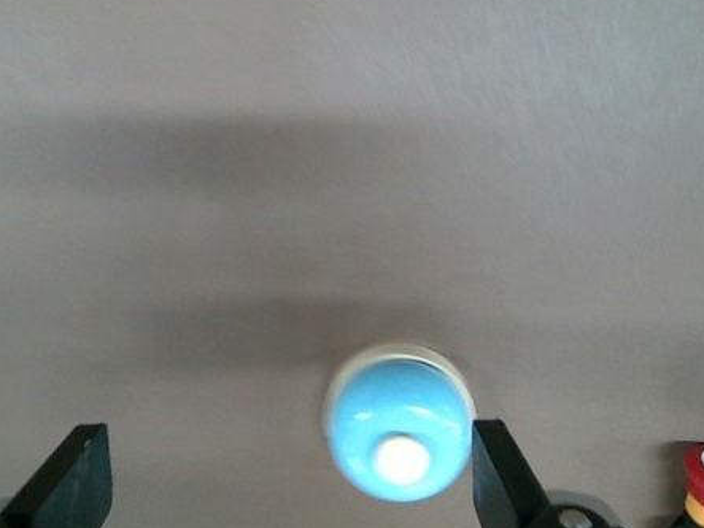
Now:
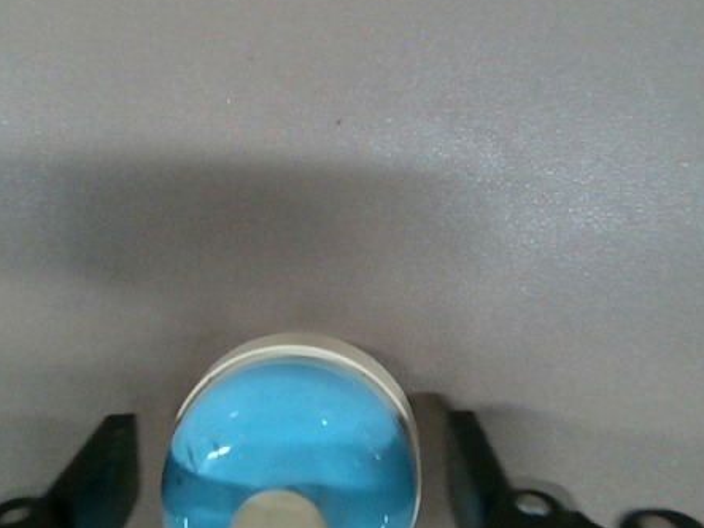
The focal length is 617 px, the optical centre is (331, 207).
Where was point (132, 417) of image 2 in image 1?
on the gripper
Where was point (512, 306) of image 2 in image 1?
[577, 28]
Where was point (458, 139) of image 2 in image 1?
out of view
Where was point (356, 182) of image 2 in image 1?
out of view
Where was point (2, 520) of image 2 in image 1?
on the gripper
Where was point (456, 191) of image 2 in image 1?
out of view
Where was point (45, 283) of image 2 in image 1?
[277, 46]
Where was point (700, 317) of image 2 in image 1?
[699, 23]
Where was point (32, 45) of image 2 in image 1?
out of view
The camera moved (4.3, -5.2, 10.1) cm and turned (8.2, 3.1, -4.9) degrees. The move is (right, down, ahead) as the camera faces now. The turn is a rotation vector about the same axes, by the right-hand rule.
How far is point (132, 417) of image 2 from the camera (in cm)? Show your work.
In image 1: it moves with the camera, so can't triangulate
Depth ~ 14.9 cm
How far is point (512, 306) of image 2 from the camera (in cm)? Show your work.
In image 1: (577, 28)
Lens distortion: small
With the camera's turn undone = (577, 28) rotated by (-8.2, -3.1, 4.9) degrees = (543, 142)
Parallax in y = 142 - 306 = -164 px
Pixels from centre = 142 - 207 = -65 px
Depth = (focal length * move down - pixels from centre * move ahead) / parallax = (617 * (-5.2) - (-65) * 10.1) / (-164) = (-3208.4 - (-656.5)) / (-164) = -2551.9 / (-164) = 15.6 cm
